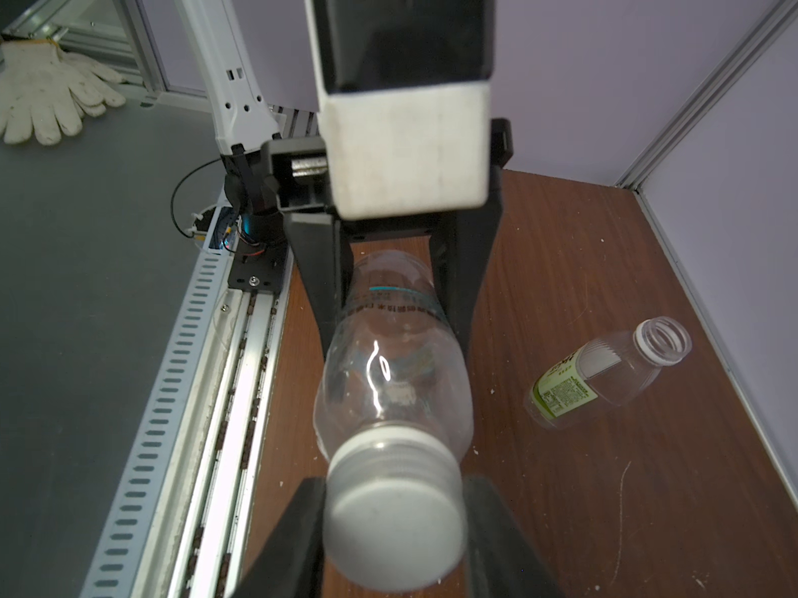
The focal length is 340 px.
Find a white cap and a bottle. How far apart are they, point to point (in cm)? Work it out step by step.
White cap: at (395, 525), depth ≈ 8.2 cm
Bottle: at (610, 370), depth ≈ 33.3 cm
Offset across the image ≈ 22.2 cm
Depth offset = 33.3 - 8.2 = 25.1 cm
Straight-line distance = sqrt(offset across the image^2 + depth offset^2) = sqrt(22.2^2 + 25.1^2) = 33.5 cm
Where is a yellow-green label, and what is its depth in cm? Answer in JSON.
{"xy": [560, 393], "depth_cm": 38.1}
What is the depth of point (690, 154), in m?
0.65
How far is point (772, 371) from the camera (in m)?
0.50
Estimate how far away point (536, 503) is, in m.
0.41
